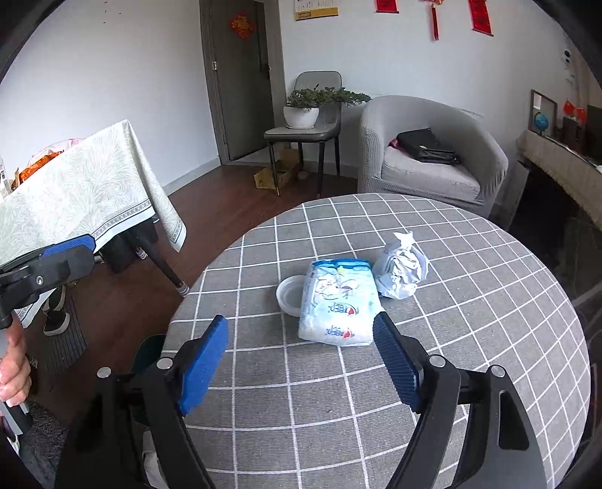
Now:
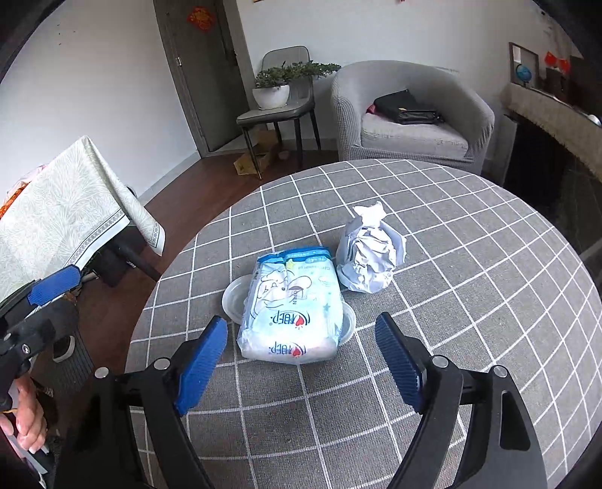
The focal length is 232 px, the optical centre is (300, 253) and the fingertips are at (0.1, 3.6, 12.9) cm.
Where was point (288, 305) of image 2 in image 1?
[342, 299]
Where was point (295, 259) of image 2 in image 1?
[344, 266]
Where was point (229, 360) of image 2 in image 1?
[278, 343]
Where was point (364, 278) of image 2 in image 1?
[396, 287]
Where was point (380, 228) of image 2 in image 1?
[411, 251]
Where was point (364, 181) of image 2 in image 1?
[392, 213]
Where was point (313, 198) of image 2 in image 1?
[349, 221]
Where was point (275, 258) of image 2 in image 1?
[328, 264]
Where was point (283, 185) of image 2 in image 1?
[323, 206]
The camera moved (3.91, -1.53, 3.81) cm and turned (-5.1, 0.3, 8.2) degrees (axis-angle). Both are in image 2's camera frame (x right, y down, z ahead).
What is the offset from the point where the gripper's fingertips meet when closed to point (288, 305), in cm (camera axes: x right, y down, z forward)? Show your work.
Same point in image 1: (342, 299)
Lens distortion: small
With the camera's turn undone = (342, 299) rotated by (5.1, -0.3, -8.2) degrees = (345, 272)
Parallax in x = 345 − 288 = 57 px
Pixels from centre = 345 − 300 = 45 px
Depth = (focal length × move right − pixels from centre × move ahead) ÷ parallax = (232 × 3.91 − 45 × 3.81) ÷ 57 = (907.12 − 171.45) ÷ 57 = 735.67 ÷ 57 = 12.9 cm
Right of the camera = (x − centre x) × depth ÷ focal length = (288 − 300) × 12.9 ÷ 232 = -0.7 cm
Down from the camera = (y − centre y) × depth ÷ focal length = (305 − 253) × 12.9 ÷ 232 = 2.9 cm
From the fingertips = (right, down, depth) − fingertips = (-0.7, 2.9, 12.9) − (0.1, 3.6, 12.9) = (-0.8, -0.7, 0.0) cm
Is that point where the fingertips would close? yes
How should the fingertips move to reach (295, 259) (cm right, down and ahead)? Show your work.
Same point in image 1: (344, 266)
Lens distortion: small
With the camera's turn undone = (344, 266) rotated by (5.1, -0.3, -8.2) degrees = (343, 239)
Parallax in x = 343 − 295 = 48 px
Pixels from centre = 343 − 300 = 43 px
Depth = (focal length × move right − pixels from centre × move ahead) ÷ parallax = (232 × 3.91 − 43 × 3.81) ÷ 48 = (907.12 − 163.83) ÷ 48 = 743.29 ÷ 48 = 15.5 cm
Right of the camera = (x − centre x) × depth ÷ focal length = (295 − 300) × 15.5 ÷ 232 = -0.3 cm
Down from the camera = (y − centre y) × depth ÷ focal length = (259 − 253) × 15.5 ÷ 232 = 0.4 cm
From the fingertips = (right, down, depth) − fingertips = (-0.3, 0.4, 15.5) − (0.1, 3.6, 12.9) = (-0.4, -3.2, 2.6) cm
Is that point where the fingertips would close? no
